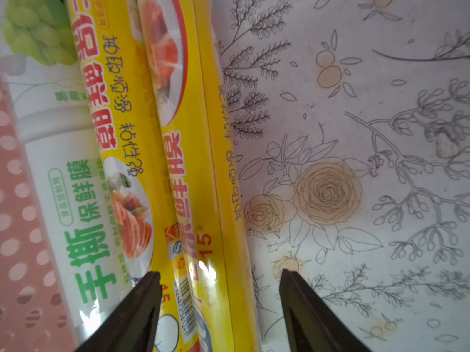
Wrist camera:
Question: If I add a logo on one half, which half keeps it off the white roll at (62, 152), left or right?
Answer: right

Question: If the camera were centred on the white roll at (62, 152) and should pan to centre the outer yellow roll at (199, 167), which pan direction would be an error, left or right?
Answer: left

